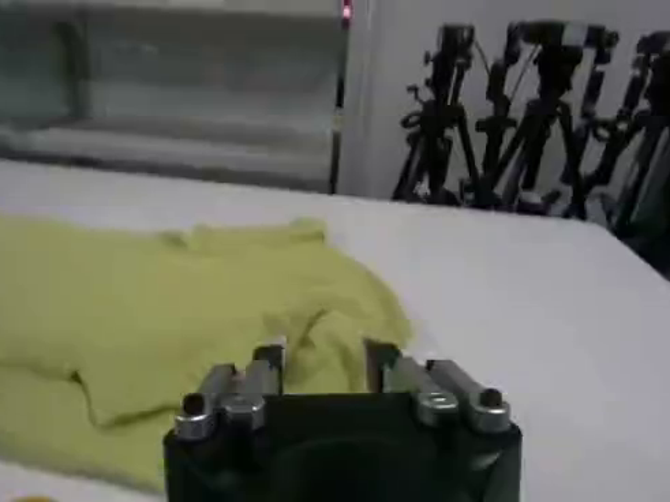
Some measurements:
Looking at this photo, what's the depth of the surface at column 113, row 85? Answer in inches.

58.8 in

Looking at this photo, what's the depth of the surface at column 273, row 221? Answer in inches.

22.0 in

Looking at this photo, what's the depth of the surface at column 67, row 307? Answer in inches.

14.0 in

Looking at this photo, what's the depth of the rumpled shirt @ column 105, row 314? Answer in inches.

13.8 in

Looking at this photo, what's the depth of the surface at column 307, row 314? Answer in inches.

14.4 in

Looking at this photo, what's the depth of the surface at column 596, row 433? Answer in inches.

11.0 in

